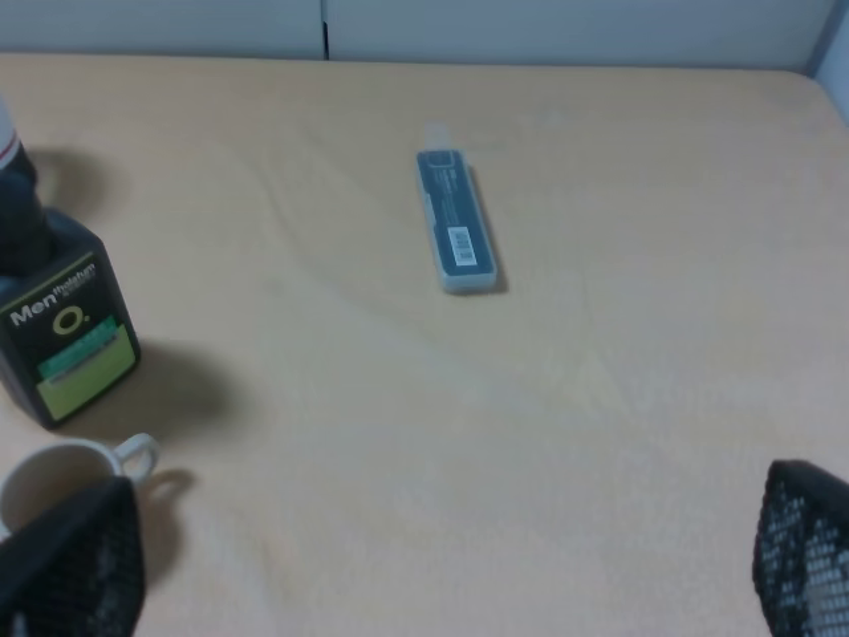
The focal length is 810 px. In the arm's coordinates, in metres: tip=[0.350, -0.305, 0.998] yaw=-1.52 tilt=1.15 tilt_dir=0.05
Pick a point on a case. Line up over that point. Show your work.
Case: at (455, 219)
Going straight down, the gripper lands: below the image
Error right in the image ≈ 0.031 m
Error up in the image ≈ 0.342 m
Image right, in the arm's axes = (cos(yaw), sin(yaw)) = (cos(-1.52), sin(-1.52)) = (0.051, -0.999)
Image up, in the arm's axes = (-sin(yaw), cos(yaw)) = (0.999, 0.051)
Move = error right * image right + error up * image up = 0.031 * (0.051, -0.999) + 0.342 * (0.999, 0.051) = (0.343, -0.014) m
Target = tip + move = (0.350, -0.305) + (0.343, -0.014) = (0.693, -0.319) m
Length of the move = sqrt(0.343^2 + (-0.014)^2) = 0.343 m
Lined up to begin with (within 0.02 m)? 0.343 >= 0.02, so no
